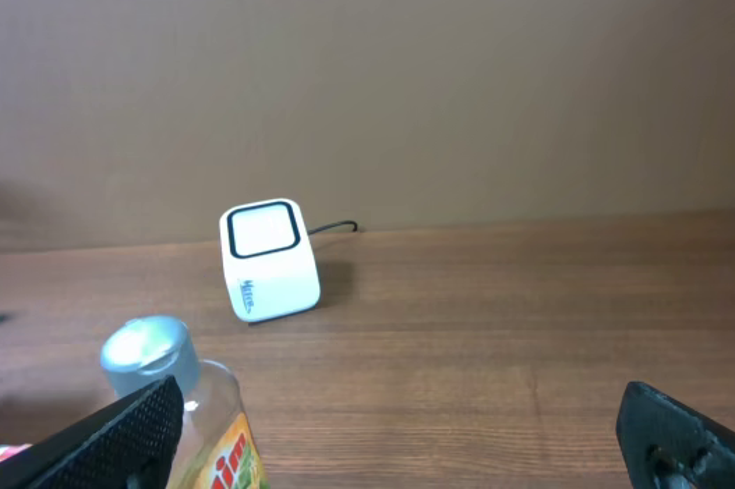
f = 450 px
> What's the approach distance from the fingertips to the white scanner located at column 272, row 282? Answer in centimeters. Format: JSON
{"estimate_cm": 31.8}
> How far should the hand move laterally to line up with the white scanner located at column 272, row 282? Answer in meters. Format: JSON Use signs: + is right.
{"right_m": -0.129}
